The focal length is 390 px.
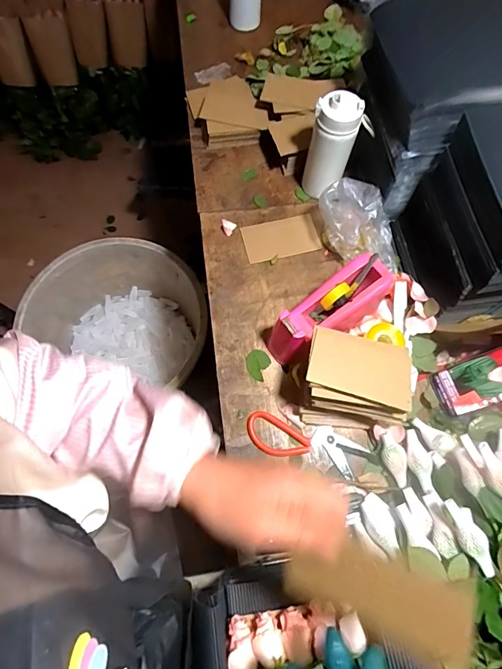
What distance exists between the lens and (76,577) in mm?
251

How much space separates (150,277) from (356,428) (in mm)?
945

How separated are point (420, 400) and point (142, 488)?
480 millimetres

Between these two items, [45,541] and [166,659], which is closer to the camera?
[45,541]

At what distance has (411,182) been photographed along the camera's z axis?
0.648 m

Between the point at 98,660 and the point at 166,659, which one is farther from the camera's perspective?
the point at 166,659

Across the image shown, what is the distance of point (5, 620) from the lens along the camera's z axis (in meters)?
0.206

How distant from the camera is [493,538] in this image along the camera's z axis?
0.508 meters

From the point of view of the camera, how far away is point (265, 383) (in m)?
0.637

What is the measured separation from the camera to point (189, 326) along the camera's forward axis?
1400mm

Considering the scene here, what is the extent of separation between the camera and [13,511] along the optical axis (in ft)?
0.790

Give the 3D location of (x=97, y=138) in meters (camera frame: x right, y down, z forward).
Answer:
(-0.692, -0.884, 1.716)

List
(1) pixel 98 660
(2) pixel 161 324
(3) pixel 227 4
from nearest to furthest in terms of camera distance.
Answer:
(1) pixel 98 660, (3) pixel 227 4, (2) pixel 161 324

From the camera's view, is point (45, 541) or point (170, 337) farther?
point (170, 337)

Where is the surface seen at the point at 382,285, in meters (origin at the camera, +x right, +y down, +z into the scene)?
(0.197, -0.076, 0.589)

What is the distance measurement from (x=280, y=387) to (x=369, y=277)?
0.729 feet

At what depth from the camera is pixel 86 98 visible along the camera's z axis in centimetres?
156.3

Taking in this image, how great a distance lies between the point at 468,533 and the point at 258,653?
0.279 m

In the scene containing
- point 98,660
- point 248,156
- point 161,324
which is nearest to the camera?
point 98,660

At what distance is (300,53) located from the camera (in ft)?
2.909

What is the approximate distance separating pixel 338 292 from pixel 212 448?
32.8 cm

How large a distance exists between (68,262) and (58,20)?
935 mm

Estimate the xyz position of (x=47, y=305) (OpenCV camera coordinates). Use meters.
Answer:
(-0.695, -0.103, 1.325)
